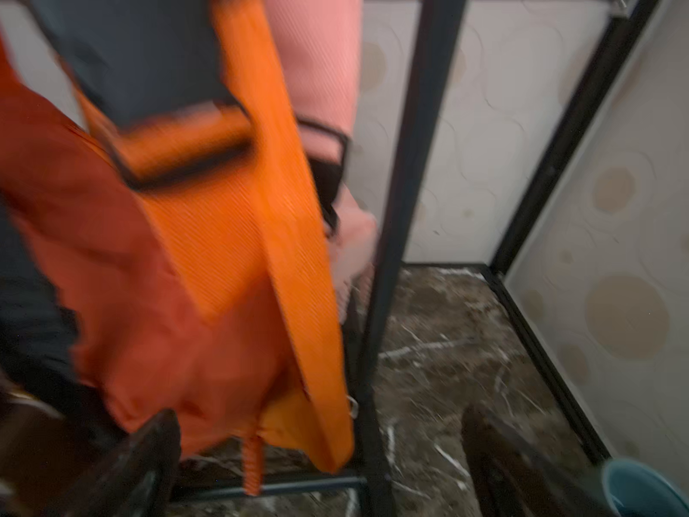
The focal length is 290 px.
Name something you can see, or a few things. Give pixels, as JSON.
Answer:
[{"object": "orange bag", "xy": [177, 268]}]

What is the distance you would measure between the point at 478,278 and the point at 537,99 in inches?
11.49

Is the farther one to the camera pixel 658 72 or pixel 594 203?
pixel 594 203

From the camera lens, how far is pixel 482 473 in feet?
0.284

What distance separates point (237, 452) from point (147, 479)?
313 mm

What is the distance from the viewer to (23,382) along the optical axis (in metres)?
0.139

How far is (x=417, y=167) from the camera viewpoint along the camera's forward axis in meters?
0.182

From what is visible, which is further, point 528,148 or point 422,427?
point 528,148

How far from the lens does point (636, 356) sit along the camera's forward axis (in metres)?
0.400

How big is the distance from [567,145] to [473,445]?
1.730 feet

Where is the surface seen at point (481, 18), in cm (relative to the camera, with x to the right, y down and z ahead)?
(17.5, -28.9, 38.7)

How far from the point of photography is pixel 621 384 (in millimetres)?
417

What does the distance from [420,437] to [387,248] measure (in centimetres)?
26.6

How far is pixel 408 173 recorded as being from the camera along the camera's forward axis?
18.5 centimetres

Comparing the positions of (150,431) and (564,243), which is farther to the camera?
(564,243)

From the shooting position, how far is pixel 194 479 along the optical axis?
12.26 inches

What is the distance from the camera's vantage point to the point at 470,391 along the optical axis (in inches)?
16.50

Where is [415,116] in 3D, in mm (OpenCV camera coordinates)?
(39, -73, 164)
